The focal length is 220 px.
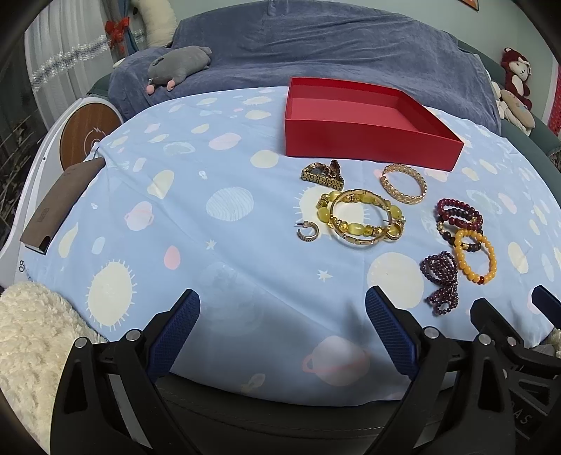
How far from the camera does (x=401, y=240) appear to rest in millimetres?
167

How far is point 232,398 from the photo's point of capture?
0.10 m

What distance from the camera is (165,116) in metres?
0.40

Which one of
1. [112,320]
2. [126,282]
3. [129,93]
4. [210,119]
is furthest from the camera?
[129,93]

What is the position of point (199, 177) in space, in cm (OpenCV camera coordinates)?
(-9.3, -5.7, 23.2)

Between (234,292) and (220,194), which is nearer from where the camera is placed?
(234,292)

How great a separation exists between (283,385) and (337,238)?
0.12m

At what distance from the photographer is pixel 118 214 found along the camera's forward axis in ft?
0.64

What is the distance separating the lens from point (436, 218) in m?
0.18

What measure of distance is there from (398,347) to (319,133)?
8.41 inches

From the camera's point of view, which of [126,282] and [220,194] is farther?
[220,194]

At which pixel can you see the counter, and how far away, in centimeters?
(245, 245), 17.0 centimeters

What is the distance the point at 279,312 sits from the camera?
133 millimetres

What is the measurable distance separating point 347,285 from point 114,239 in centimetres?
22.7

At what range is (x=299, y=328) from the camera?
125 mm

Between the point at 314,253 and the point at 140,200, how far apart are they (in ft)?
0.61

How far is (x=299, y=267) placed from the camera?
0.514 feet

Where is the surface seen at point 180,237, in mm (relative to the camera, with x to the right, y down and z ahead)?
(-85, 8, 170)
